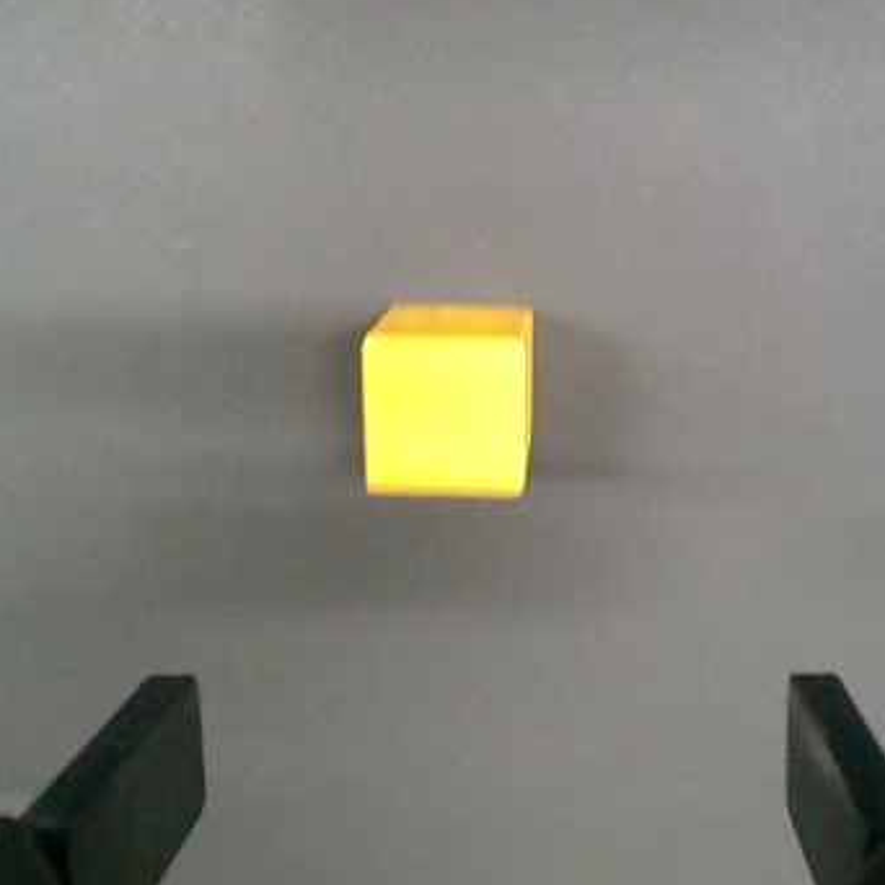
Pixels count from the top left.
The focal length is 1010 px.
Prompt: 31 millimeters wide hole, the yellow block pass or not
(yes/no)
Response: No

